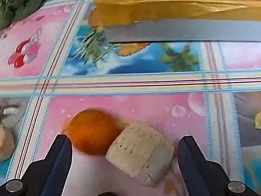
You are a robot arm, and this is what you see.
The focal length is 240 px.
Q1. Confirm or deny: the pale cut chunk near [141, 153] is wider than 6.9 cm.
A1. no

Q2. Which sits in front relative to the camera, the yellow-rimmed tray near [204, 13] or the orange near [92, 130]?
A2. the orange

